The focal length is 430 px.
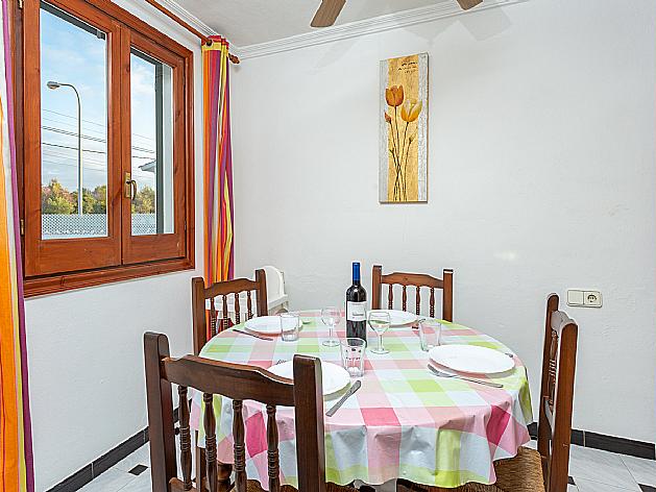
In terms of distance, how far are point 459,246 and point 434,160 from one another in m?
0.54

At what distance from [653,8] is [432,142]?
1.21 metres

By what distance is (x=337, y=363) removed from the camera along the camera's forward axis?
1.43 m

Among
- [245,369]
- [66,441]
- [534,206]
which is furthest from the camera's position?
[534,206]

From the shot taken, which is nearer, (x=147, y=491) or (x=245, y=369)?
(x=245, y=369)

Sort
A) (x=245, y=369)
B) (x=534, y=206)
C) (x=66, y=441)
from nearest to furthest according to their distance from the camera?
(x=245, y=369)
(x=66, y=441)
(x=534, y=206)

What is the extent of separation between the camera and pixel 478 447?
3.44 ft

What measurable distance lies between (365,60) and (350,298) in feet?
5.88

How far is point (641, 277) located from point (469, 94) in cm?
133

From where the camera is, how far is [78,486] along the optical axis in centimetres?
199

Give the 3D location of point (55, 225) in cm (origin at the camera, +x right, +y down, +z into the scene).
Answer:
(-123, -9, 194)

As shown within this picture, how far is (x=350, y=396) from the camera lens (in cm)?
115

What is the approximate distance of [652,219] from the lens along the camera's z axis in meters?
2.16

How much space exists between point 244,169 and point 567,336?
2.49 m

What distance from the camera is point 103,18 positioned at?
2.12 metres

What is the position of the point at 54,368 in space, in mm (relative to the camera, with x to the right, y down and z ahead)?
(-1207, 541, 1902)

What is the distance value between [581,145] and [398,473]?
2.02m

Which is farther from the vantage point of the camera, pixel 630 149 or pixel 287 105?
pixel 287 105

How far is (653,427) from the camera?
7.20 feet

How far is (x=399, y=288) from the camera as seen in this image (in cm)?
270

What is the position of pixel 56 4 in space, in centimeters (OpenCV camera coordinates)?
(-119, -106, 190)

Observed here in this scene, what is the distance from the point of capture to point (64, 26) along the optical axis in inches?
77.6
